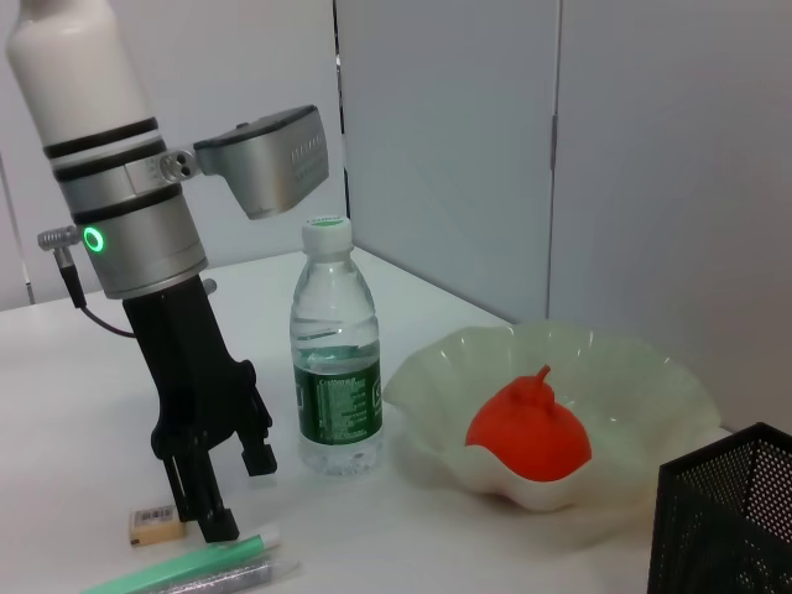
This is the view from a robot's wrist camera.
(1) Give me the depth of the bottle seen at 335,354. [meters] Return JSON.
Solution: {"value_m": 0.489}
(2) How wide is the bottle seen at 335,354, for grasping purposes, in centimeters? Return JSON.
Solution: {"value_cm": 5.8}
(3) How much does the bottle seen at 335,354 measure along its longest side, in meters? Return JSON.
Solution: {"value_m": 0.177}
